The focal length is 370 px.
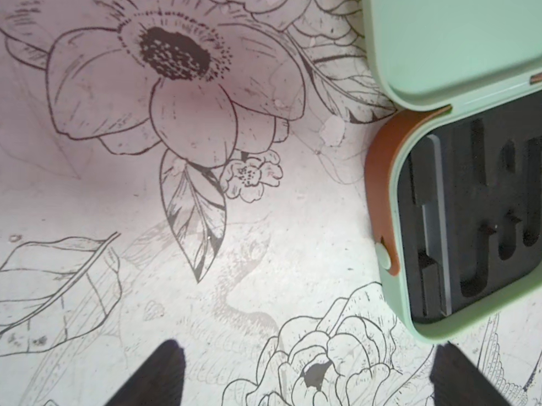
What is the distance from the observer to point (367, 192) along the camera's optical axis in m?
0.161

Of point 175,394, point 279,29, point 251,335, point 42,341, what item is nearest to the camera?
point 175,394

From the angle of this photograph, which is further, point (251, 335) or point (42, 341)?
point (251, 335)

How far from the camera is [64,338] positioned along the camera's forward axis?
0.152 metres

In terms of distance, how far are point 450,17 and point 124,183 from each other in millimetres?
134

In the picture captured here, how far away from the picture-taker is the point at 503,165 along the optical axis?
16.3 cm

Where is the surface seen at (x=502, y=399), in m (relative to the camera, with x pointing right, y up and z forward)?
(0.046, -0.036, 0.074)

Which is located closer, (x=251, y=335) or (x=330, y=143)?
(x=330, y=143)

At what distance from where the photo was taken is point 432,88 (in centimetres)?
13.7

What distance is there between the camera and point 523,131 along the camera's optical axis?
6.22 inches

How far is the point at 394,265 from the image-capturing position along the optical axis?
0.160 metres

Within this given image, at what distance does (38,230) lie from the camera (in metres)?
0.136

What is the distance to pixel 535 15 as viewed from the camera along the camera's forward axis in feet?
0.460

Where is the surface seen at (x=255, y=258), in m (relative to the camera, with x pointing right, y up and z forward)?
(-0.006, -0.021, 0.161)

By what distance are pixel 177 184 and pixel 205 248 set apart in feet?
0.090

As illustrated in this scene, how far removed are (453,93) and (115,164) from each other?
130mm

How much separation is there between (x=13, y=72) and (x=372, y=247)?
15.0 centimetres

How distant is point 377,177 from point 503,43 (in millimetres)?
76

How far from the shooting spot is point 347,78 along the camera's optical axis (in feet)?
0.468

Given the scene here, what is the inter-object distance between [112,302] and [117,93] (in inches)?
2.89

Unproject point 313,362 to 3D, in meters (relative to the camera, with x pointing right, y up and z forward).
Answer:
(0.022, -0.071, 0.189)

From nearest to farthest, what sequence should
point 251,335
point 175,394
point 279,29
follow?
point 175,394 < point 279,29 < point 251,335

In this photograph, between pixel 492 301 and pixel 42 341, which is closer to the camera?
pixel 42 341
